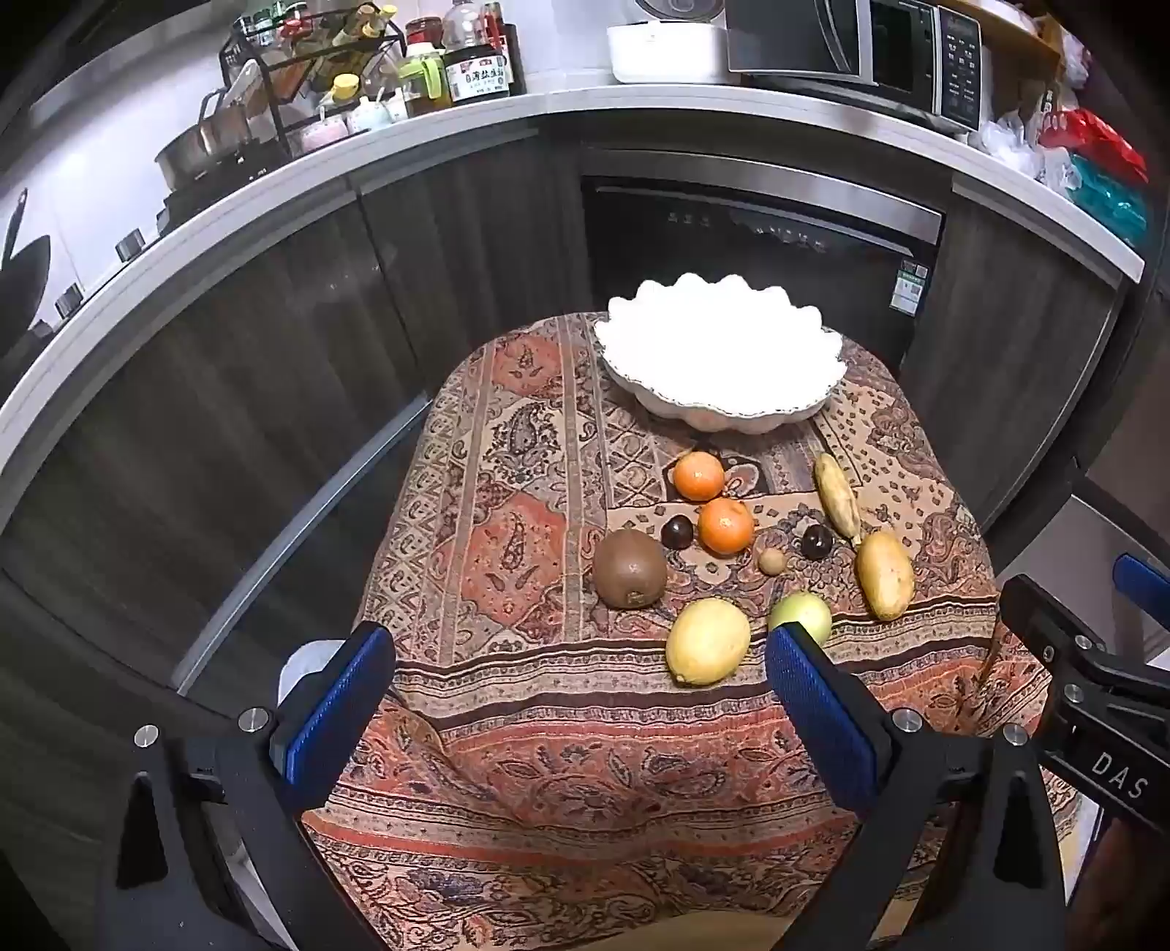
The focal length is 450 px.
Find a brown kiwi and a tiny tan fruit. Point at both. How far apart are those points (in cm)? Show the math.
Brown kiwi: at (628, 569), depth: about 31.8 cm
Tiny tan fruit: at (771, 561), depth: about 33.7 cm
Difference in the image plane: about 11.9 cm
Depth difference = 33.7 - 31.8 = 1.9 cm
Distance = sqrt(difference in the image plane^2 + depth difference^2) = sqrt(11.9^2 + 1.9^2) = 12.1 cm
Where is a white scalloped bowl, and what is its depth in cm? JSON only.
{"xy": [717, 359], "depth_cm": 52.3}
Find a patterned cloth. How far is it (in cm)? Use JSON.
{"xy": [527, 731], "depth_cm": 28.8}
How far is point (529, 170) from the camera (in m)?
0.604
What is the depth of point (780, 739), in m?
0.263
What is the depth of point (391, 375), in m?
0.577
